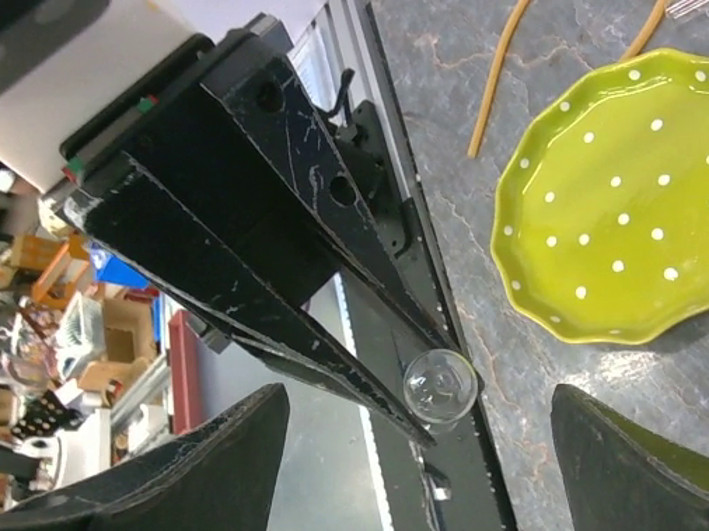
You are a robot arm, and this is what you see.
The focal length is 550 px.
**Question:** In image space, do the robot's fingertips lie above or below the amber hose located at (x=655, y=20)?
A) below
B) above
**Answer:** A

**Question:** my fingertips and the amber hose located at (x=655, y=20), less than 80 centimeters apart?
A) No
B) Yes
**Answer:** B

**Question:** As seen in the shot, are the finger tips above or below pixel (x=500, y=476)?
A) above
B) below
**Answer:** A

